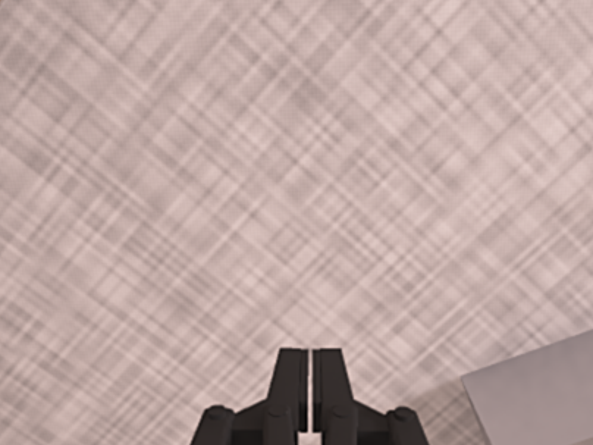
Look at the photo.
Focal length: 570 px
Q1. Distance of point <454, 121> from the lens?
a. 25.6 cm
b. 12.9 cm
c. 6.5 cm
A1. a.

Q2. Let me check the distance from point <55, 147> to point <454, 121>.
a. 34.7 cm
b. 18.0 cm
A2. b.

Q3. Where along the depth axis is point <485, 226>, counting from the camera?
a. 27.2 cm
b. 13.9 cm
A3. a.

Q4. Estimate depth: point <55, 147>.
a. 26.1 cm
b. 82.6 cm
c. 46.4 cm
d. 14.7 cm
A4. a.

